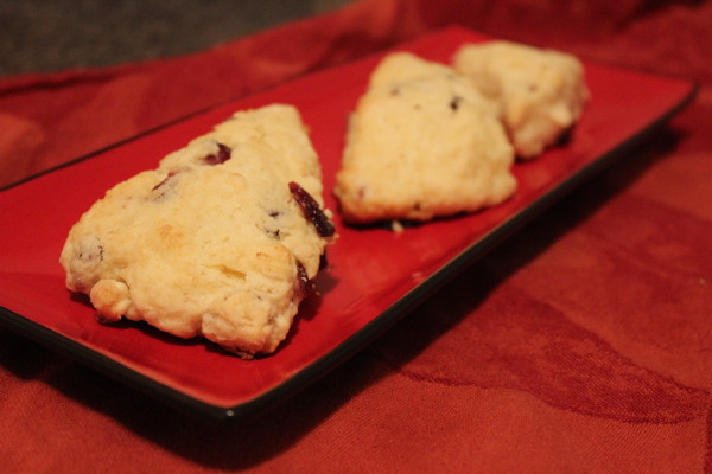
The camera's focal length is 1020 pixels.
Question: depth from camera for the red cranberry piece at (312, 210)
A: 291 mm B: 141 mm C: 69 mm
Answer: A

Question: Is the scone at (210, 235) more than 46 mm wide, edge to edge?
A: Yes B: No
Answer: A

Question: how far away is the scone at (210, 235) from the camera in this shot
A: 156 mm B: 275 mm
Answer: B

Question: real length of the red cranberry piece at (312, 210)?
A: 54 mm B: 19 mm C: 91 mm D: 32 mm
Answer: B

